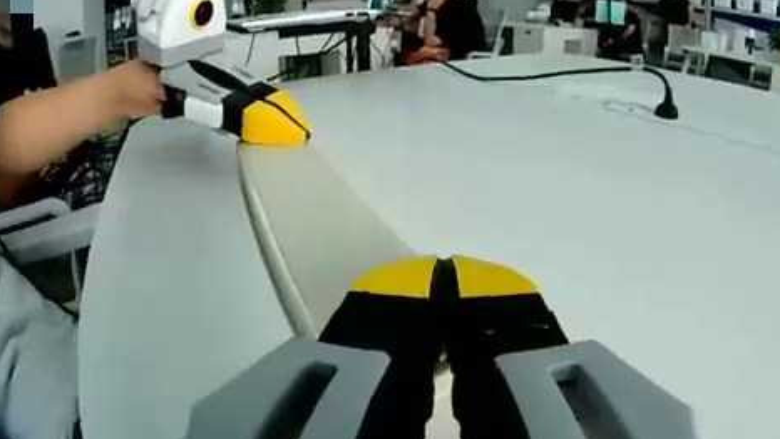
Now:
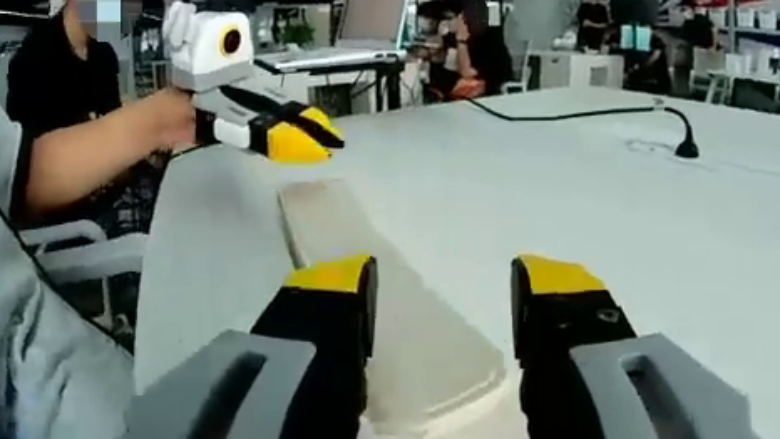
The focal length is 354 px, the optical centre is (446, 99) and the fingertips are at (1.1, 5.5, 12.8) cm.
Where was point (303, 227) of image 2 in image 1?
[268, 196]
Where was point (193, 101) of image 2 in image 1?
[161, 77]
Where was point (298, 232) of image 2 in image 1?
[261, 200]
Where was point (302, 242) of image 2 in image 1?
[265, 211]
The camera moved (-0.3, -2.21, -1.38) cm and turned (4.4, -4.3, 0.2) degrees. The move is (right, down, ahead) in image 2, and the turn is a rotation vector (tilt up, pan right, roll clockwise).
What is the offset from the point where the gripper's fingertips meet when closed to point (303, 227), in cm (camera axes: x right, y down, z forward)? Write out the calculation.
Match in image 1: (268, 196)
Lens distortion: too large to triangulate
Estimated depth ≈ 21.6 cm
Right of the camera ≈ -9.7 cm
Down from the camera ≈ 8.7 cm
From the fingertips = (right, down, depth) − fingertips = (-9.7, 8.7, 21.6) − (1.1, 5.5, 12.8) = (-10.8, 3.2, 8.8) cm
Between the fingers? no
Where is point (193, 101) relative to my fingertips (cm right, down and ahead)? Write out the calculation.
Match in image 1: (161, 77)
Lens distortion: too large to triangulate
Estimated depth ≈ 24.5 cm
Right of the camera ≈ -21.5 cm
Down from the camera ≈ 0.1 cm
From the fingertips = (right, down, depth) − fingertips = (-21.5, 0.1, 24.5) − (1.1, 5.5, 12.8) = (-22.6, -5.4, 11.7) cm
Between the fingers? no
